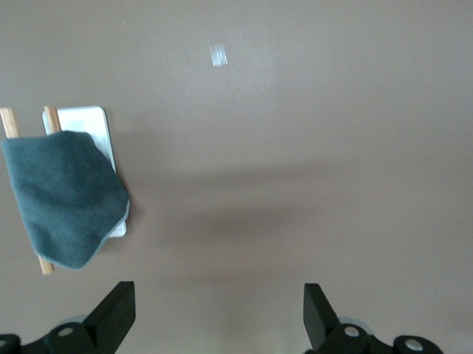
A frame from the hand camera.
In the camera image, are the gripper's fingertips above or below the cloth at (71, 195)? In the camera image, the gripper's fingertips are below the cloth at (71, 195).
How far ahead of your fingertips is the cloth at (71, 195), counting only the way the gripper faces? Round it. Around 26 cm to go.
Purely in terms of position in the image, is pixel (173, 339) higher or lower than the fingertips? Pixel (173, 339) is lower in the image.
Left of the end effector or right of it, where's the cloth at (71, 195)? Left for the cloth at (71, 195).
